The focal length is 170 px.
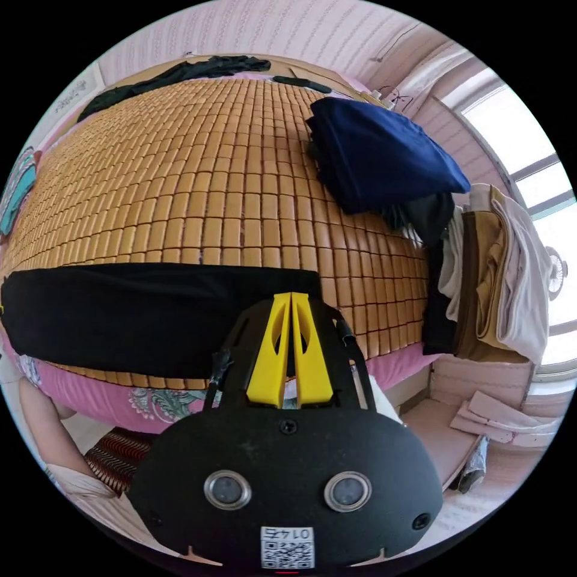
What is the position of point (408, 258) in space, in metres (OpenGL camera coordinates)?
(0.209, 0.061, -0.248)

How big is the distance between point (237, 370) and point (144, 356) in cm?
14.4

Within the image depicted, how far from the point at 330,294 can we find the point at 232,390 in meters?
0.160

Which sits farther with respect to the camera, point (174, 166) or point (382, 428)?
point (174, 166)

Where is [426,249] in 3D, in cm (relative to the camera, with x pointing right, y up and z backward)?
(28.3, 9.1, -27.1)

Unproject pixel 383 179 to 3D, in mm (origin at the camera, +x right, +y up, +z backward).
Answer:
(124, 151, -172)

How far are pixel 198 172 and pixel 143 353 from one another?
0.227 m

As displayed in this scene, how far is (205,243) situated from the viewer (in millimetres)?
161

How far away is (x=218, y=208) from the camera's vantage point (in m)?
0.169

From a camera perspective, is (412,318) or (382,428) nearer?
(382,428)

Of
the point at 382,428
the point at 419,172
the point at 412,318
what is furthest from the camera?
the point at 412,318

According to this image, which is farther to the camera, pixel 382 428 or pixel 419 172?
pixel 419 172

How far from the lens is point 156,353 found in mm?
131

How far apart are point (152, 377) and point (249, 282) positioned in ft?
0.489

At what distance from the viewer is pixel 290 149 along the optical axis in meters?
0.216

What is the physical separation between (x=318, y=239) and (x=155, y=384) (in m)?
0.251

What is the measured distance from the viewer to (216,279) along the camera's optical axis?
15.9 cm

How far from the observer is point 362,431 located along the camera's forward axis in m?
0.040

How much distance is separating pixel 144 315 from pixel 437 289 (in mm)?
417

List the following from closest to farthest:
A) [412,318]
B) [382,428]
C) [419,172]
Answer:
1. [382,428]
2. [419,172]
3. [412,318]

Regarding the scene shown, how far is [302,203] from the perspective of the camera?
0.200 m

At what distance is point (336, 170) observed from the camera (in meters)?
0.184

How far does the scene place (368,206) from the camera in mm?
193
